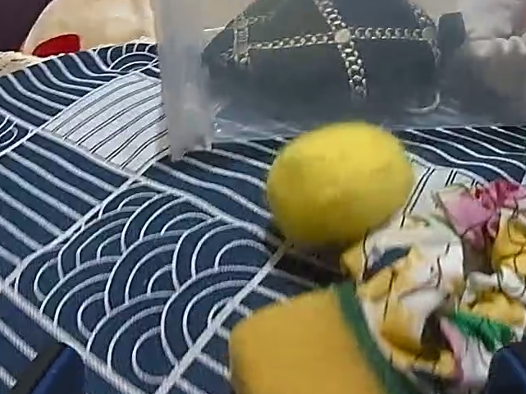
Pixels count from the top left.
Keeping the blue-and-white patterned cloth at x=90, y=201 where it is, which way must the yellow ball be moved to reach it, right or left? Left
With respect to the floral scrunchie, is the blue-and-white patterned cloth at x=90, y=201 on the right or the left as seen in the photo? Left
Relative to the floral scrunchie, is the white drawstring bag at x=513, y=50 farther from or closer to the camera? Farther
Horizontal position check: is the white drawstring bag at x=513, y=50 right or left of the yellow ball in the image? Right
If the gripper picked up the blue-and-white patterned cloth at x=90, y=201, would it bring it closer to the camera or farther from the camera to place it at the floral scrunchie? Closer
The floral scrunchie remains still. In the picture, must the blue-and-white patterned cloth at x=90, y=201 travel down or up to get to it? Down
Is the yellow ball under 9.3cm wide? Yes
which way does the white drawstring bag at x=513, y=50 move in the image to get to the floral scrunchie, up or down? Down
